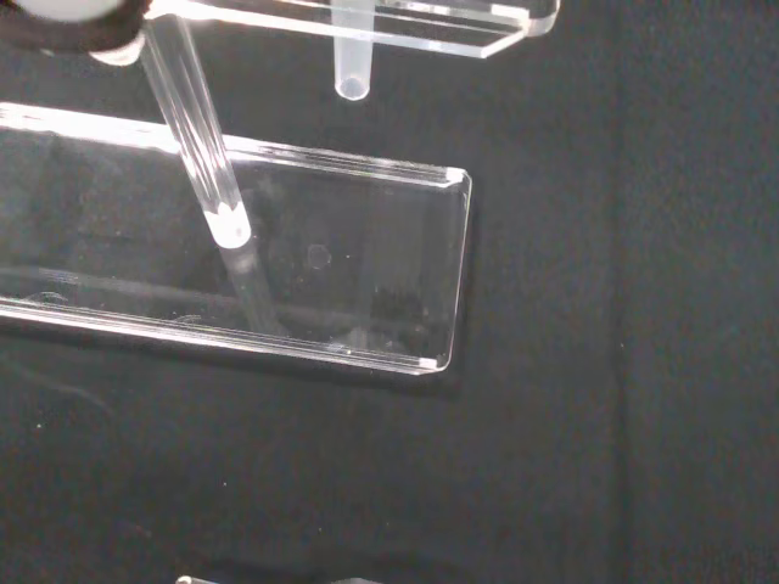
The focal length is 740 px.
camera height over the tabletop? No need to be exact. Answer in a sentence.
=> The camera is at 291 mm.
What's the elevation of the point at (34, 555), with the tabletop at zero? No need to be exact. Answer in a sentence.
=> It's 0 mm up.
